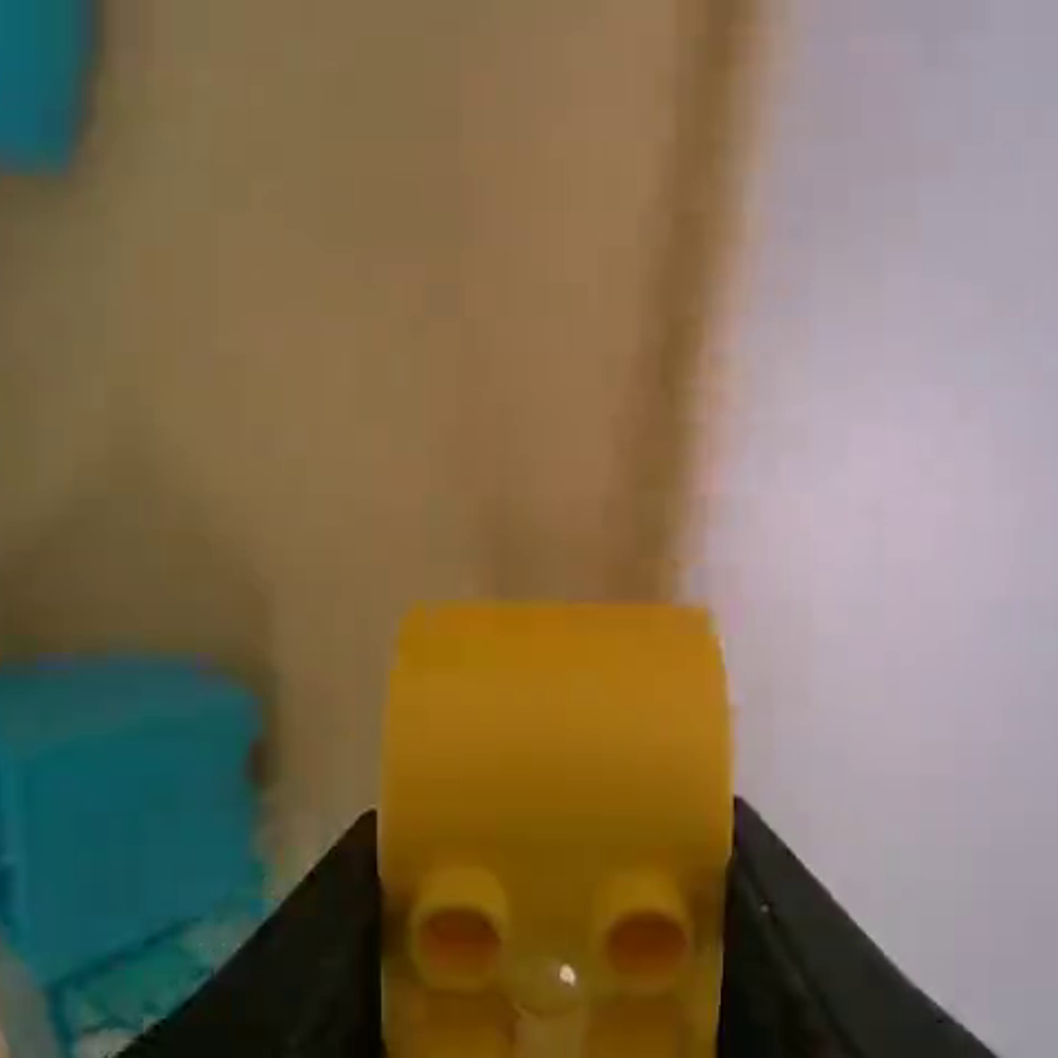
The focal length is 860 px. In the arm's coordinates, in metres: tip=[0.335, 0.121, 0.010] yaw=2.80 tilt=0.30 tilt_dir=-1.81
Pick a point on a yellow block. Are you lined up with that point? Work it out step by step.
Yellow block: pixel (554, 772)
Going straight down, the gripper lands at: (554, 849)
Offset right in the picture ≈ 0.001 m
Offset up in the picture ≈ 0.016 m
Picture right, in the arm's axes = (cos(yaw), sin(yaw)) = (cos(2.80), sin(2.80)) = (-0.942, 0.335)
Picture up, in the arm's axes = (-sin(yaw), cos(yaw)) = (-0.335, -0.942)
Move = offset right · picture right + offset up · picture up = 0.001 · (-0.942, 0.335) + 0.016 · (-0.335, -0.942) = (-0.006, -0.015) m
Goal = tip + move = (0.335, 0.121) + (-0.006, -0.015) = (0.329, 0.106) m
Length of the move = √((-0.006)² + (-0.015)²) = 0.016 m
Lined up (within 0.02 m)? 0.016 < 0.02, so yes
